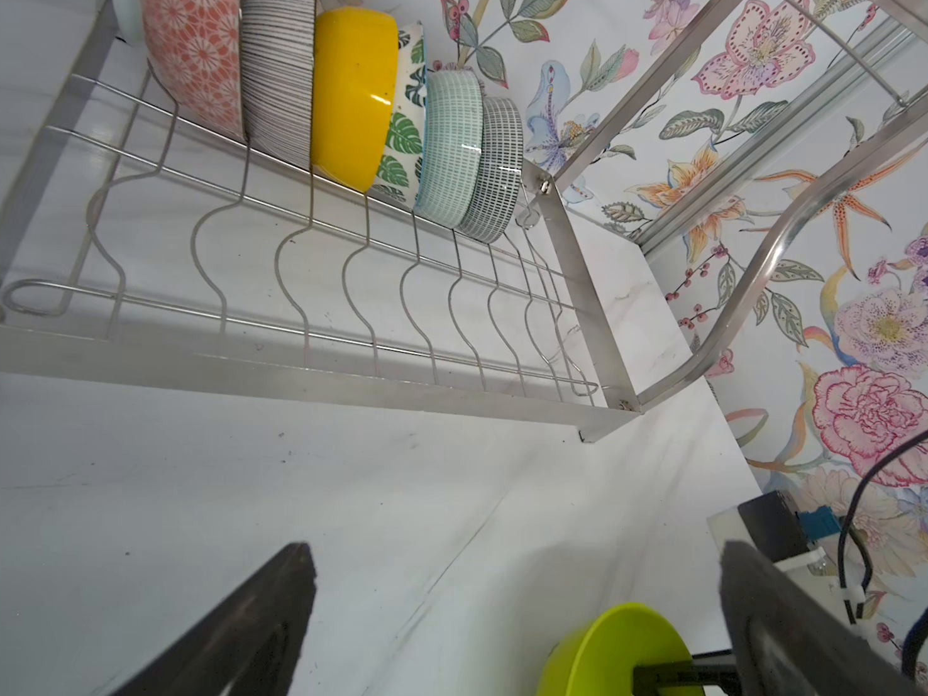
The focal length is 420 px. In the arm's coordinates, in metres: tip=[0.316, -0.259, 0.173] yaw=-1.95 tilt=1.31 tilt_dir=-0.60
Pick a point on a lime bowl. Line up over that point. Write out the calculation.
Lime bowl: at (607, 662)
Going straight down, the gripper lands at: (293, 664)
Gap right in the image: about 0.176 m
Gap up in the image: about 0.012 m
Image right, in the arm's axes = (cos(yaw), sin(yaw)) = (cos(-1.95), sin(-1.95)) = (-0.370, -0.929)
Image up, in the arm's axes = (-sin(yaw), cos(yaw)) = (0.929, -0.370)
Move = gap right * image right + gap up * image up = 0.176 * (-0.370, -0.929) + 0.012 * (0.929, -0.370) = (-0.054, -0.168) m
Goal = tip + move = (0.316, -0.259) + (-0.054, -0.168) = (0.262, -0.427) m
Length of the move = sqrt((-0.054)^2 + (-0.168)^2) = 0.176 m
Lined up already (within 0.02 m)? 0.176 >= 0.02, so no
